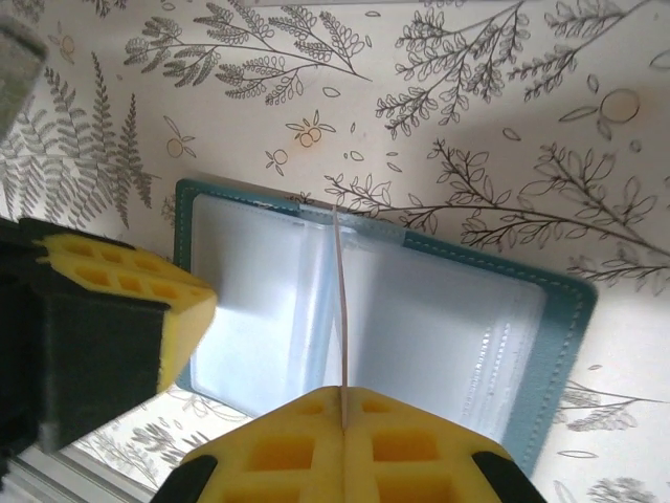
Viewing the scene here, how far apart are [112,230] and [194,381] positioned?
0.085 metres

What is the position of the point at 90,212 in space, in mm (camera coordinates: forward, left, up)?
(205, 125, 20)

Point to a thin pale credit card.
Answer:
[343, 325]

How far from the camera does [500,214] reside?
0.129m

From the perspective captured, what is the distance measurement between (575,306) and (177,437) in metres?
0.204

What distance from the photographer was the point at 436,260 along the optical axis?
13.7cm

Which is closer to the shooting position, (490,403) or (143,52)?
(490,403)

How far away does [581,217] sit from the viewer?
0.120 meters

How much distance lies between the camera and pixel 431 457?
0.068 metres

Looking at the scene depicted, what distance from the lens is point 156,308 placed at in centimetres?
12.7

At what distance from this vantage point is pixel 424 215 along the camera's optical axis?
139 mm

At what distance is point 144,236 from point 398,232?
124 millimetres

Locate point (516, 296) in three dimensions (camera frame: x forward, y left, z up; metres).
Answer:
(0.130, -0.057, -0.014)

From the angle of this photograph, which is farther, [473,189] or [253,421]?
[473,189]

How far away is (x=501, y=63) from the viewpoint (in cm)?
11.9

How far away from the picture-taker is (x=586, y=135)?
115mm

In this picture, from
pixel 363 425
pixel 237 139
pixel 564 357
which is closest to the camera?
pixel 363 425

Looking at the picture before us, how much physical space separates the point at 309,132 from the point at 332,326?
0.072 meters
